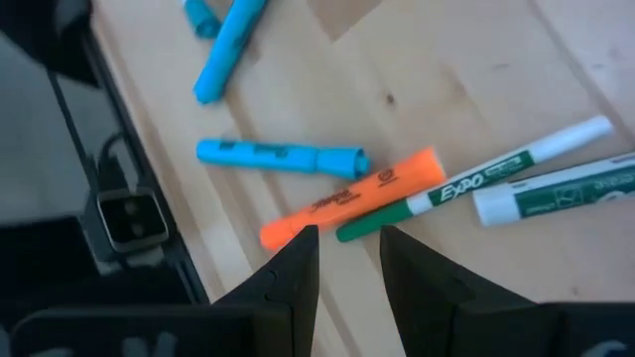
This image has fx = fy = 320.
Prompt: Is it wrong to say that the thin green marker located at column 573, row 137 sits left of the orange marker located at column 418, row 174 from the camera's point of view?
Response: yes

Prompt: A curtain drawn sideways across the camera's view hides the orange marker located at column 418, row 174 sooner than the thin green marker located at column 573, row 137. Was it drawn from the left or right?
Response: left

